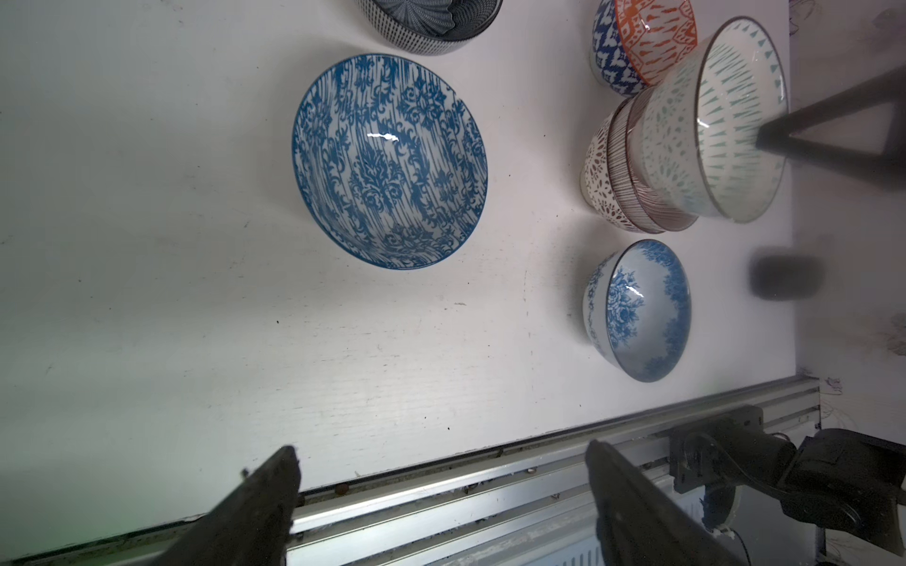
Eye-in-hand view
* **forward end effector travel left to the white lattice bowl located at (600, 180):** 8.2 inches
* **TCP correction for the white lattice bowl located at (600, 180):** right by 5.0 inches, up by 1.5 inches
